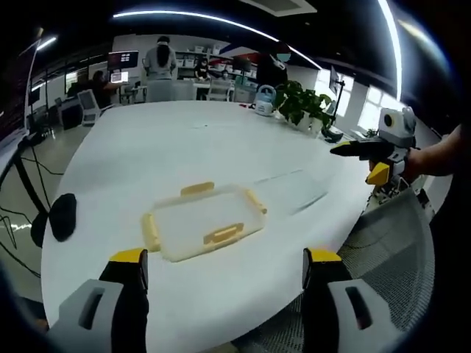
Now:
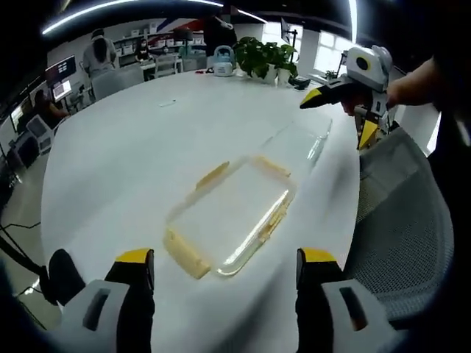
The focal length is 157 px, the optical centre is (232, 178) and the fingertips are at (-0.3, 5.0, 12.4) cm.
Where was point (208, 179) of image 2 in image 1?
[192, 191]
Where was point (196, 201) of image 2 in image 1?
[177, 204]
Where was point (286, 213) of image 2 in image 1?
[241, 240]
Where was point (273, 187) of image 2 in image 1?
[243, 216]
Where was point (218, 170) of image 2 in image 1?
[202, 187]
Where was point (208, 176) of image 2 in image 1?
[191, 188]
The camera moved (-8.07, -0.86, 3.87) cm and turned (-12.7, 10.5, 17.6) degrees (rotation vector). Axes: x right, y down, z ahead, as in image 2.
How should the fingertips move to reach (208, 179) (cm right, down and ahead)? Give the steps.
Same point in image 1: (192, 191)
Lens distortion: small
Corrected for the turn = (192, 191) rotated by (12.7, -10.5, -17.6) degrees = (161, 173)
Disparity in x = 161 - 208 = -47 px
Pixels from centre = 161 - 232 = -71 px
Depth = (focal length * move right - pixels from centre * move ahead) / disparity = (157 * (-8.07) - (-71) * 3.87) / (-47) = (-1266.99 - (-274.77)) / (-47) = -992.22 / (-47) = 21.1 cm
Right of the camera = (x - centre x) * depth / focal length = (208 - 232) * 21.1 / 157 = -3.2 cm
Down from the camera = (y - centre y) * depth / focal length = (179 - 178) * 21.1 / 157 = 0.1 cm
Offset = (right, down, depth) - fingertips = (-3.2, 0.1, 21.1) - (-0.3, 5.0, 12.4) = (-2.9, -4.9, 8.7) cm
Is that point where the fingertips would close? no
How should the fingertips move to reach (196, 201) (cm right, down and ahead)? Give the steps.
Same point in image 1: (177, 204)
Lens distortion: small
Corrected for the turn = (177, 204) rotated by (12.7, -10.5, -17.6) degrees = (150, 191)
Disparity in x = 150 - 196 = -46 px
Pixels from centre = 150 - 232 = -82 px
Depth = (focal length * move right - pixels from centre * move ahead) / disparity = (157 * (-8.07) - (-82) * 3.87) / (-46) = (-1266.99 - (-317.34)) / (-46) = -949.65 / (-46) = 20.6 cm
Right of the camera ≈ -4.8 cm
Down from the camera ≈ 3.2 cm
Offset = (right, down, depth) - fingertips = (-4.8, 3.2, 20.6) - (-0.3, 5.0, 12.4) = (-4.5, -1.8, 8.2) cm
Is that point where the fingertips would close? no
